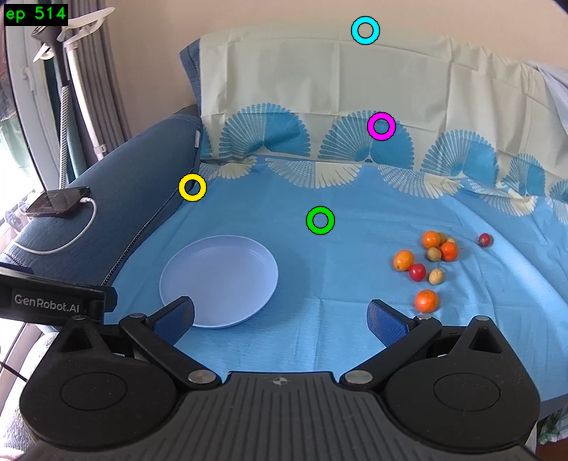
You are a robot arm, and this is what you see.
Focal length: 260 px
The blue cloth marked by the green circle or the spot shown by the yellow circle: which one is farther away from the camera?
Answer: spot shown by the yellow circle
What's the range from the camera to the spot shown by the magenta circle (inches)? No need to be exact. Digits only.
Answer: 25
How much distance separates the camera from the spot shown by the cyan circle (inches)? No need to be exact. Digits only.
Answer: 20
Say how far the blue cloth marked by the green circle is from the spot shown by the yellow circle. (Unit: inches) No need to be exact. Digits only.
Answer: 15
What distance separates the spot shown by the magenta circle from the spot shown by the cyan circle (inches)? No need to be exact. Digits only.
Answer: 11
